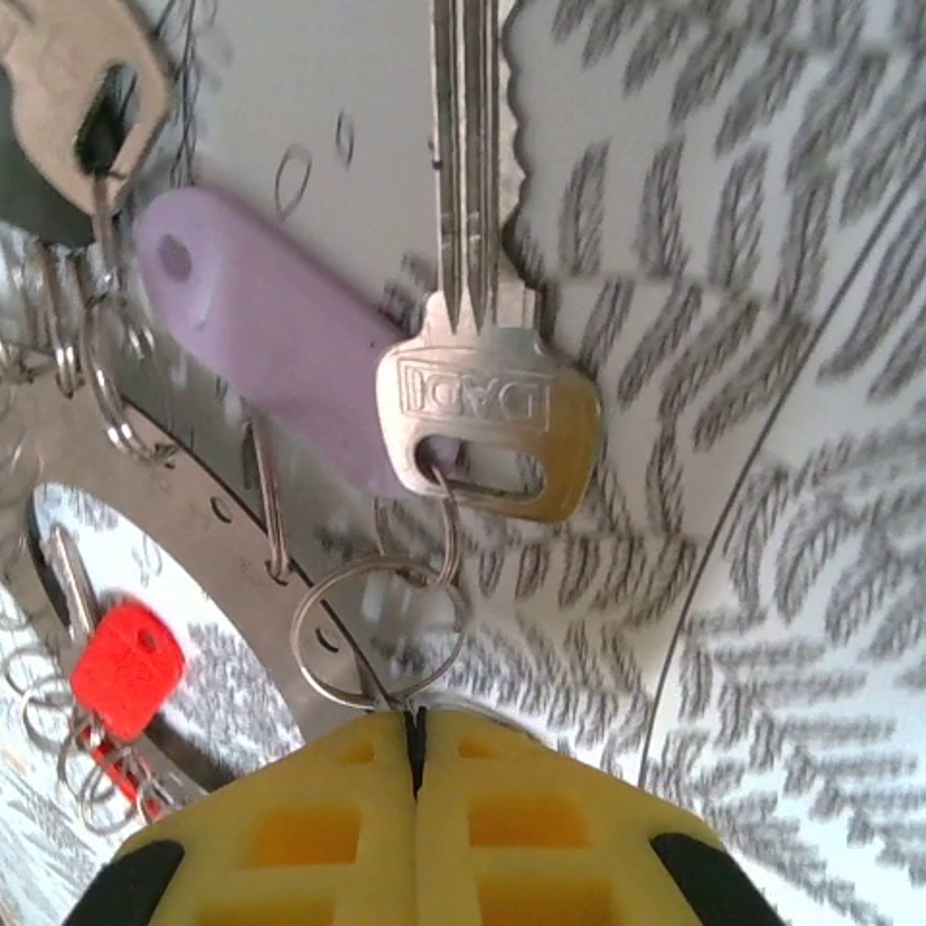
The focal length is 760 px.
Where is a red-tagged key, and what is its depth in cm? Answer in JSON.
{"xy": [132, 666], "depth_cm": 16.7}
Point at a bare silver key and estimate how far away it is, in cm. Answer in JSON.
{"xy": [473, 381], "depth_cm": 7.8}
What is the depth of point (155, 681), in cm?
16.6
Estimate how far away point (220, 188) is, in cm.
8.8
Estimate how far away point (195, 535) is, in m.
0.119
